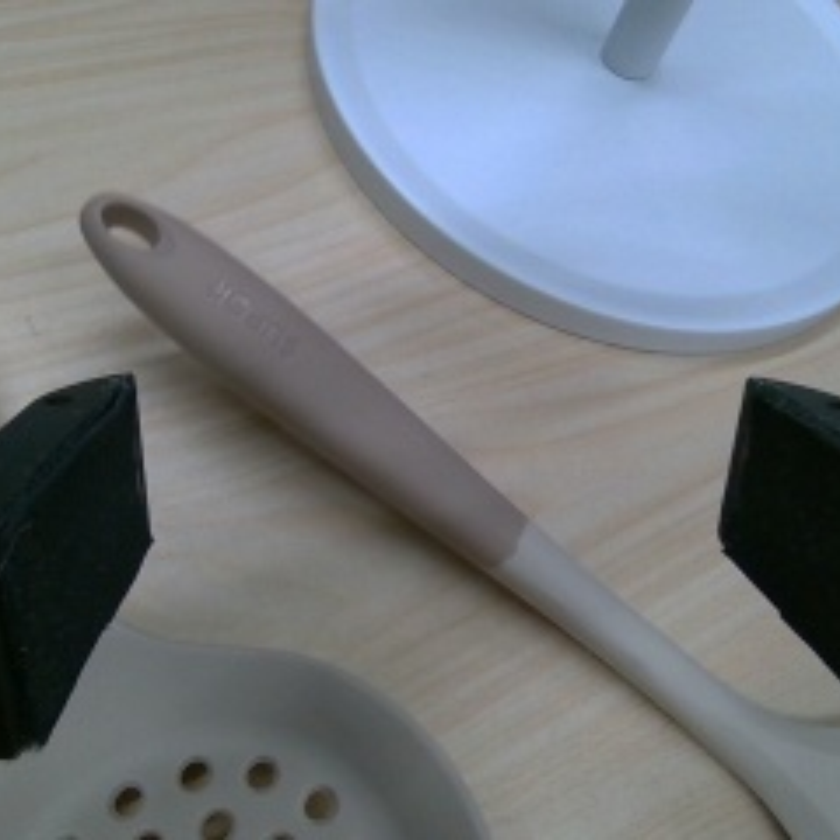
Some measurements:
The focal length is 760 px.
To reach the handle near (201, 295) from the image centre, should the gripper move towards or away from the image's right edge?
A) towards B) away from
B

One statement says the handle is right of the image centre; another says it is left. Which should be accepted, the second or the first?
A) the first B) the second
B

